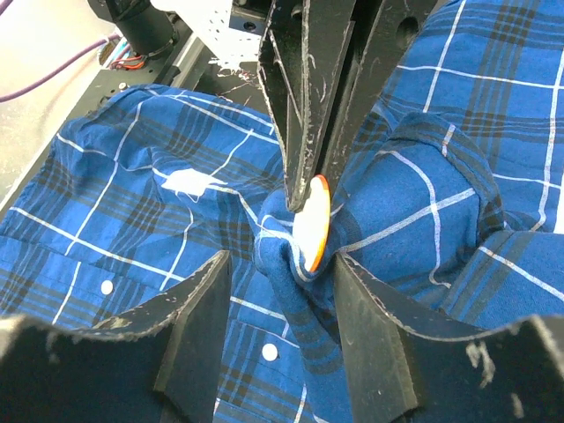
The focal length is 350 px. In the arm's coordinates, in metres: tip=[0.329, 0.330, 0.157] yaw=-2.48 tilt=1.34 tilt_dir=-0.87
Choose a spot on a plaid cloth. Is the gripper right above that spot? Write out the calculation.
Plaid cloth: pixel (159, 181)
Going straight down, the gripper lands at: (281, 260)
Gap right in the image ≈ -0.141 m
Gap up in the image ≈ 0.129 m
Image right, in the arm's axes = (cos(yaw), sin(yaw)) = (cos(-2.48), sin(-2.48)) = (-0.789, -0.614)
Image up, in the arm's axes = (-sin(yaw), cos(yaw)) = (0.614, -0.789)
Move = gap right · image right + gap up · image up = -0.141 · (-0.789, -0.614) + 0.129 · (0.614, -0.789) = (0.190, -0.015) m
Target = tip + move = (0.329, 0.330) + (0.190, -0.015) = (0.519, 0.315) m
Distance to move = √(0.190² + (-0.015)²) = 0.191 m
Lined up (within 0.02 m)? 0.191 ≥ 0.02, so no
